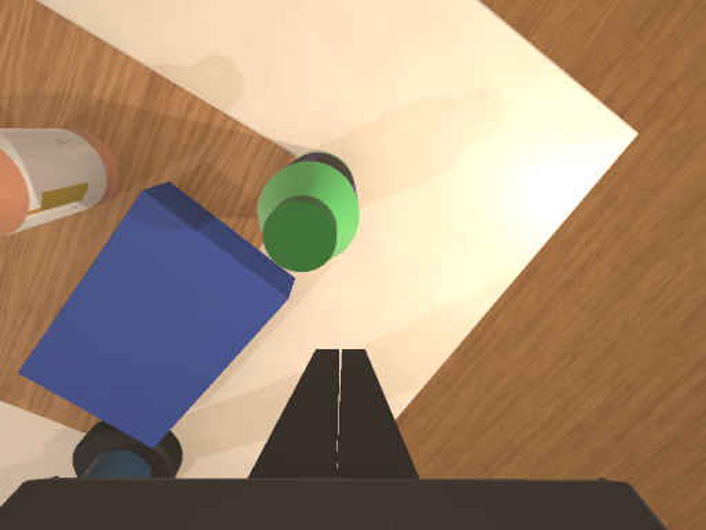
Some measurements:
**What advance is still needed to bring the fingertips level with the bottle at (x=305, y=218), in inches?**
1.8

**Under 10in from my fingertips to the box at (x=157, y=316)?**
yes

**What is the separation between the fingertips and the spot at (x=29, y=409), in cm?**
37.2

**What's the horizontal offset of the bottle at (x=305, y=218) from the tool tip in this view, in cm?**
left 1.4

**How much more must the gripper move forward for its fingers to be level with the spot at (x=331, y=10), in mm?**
172

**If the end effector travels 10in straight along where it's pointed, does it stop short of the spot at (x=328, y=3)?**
no

